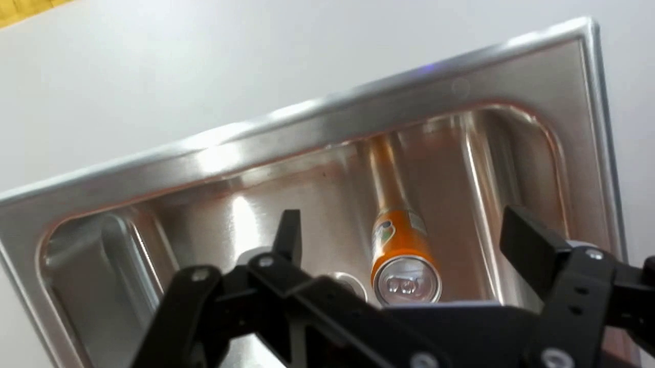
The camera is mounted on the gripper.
Work out how far the spot at <329, 73> is from the camera's viewpoint. Give it in mm. 267 mm
Given the spot at <239, 16> and the spot at <266, 178>, return the one closer to the camera. The spot at <239, 16>
Distance from camera: which is greater, the spot at <550, 133> or the spot at <174, 101>? The spot at <174, 101>
The spot at <149, 120> — depth in mm? 291 mm
Distance of the spot at <230, 279> from the lens in mm? 115 mm
Please give distance of the spot at <239, 16> from the spot at <329, 73>. Give it in mm. 76 mm
